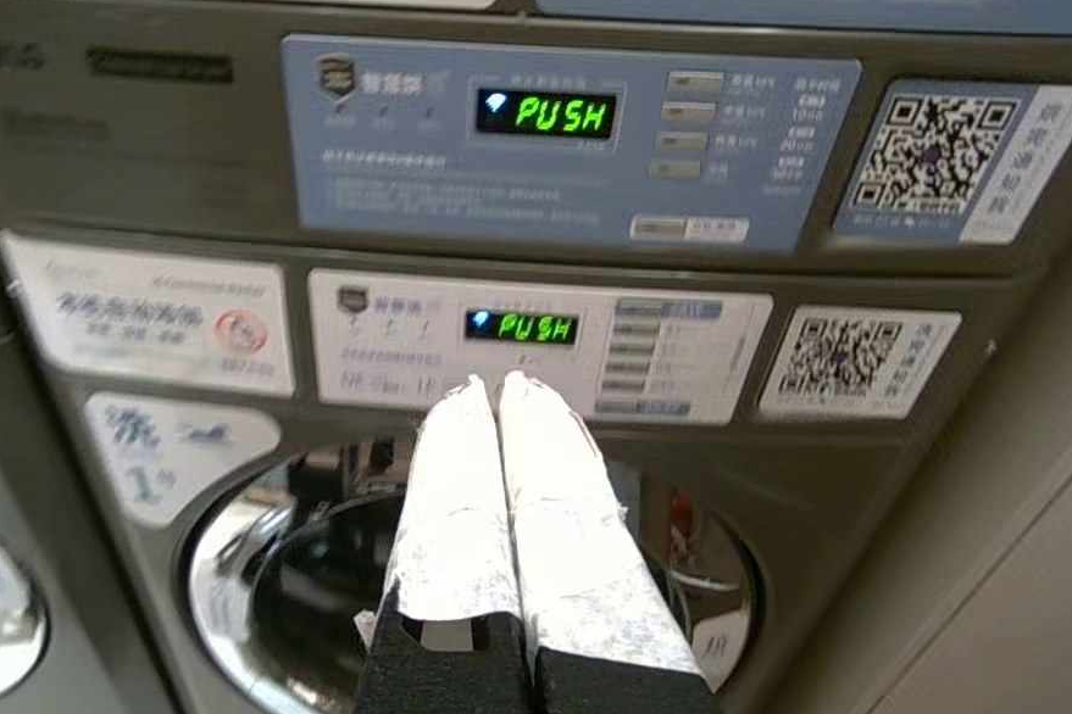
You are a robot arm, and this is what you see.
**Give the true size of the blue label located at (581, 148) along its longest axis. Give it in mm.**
about 279 millimeters

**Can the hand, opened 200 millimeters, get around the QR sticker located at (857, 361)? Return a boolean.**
true

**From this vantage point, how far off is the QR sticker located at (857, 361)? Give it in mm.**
about 507 millimeters

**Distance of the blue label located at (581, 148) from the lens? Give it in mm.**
about 411 millimeters

